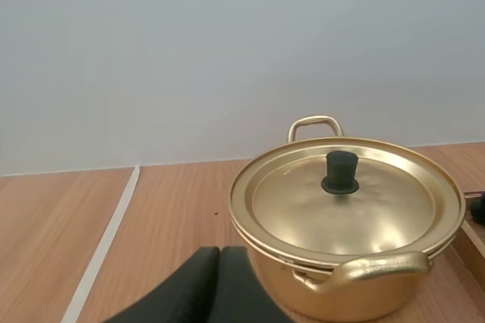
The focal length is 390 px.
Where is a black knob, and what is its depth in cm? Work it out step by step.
Position in the image: (341, 170)
Edges: (339, 151), (339, 194)
Span in the image = 194 - 151 = 43 px
True span ≈ 3.2 cm
Depth = focal length × true span / span in the image = 390 × 3.2 / 43 = 29.0 cm
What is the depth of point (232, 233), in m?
0.374
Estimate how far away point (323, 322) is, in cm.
27.7
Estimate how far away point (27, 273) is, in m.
0.336
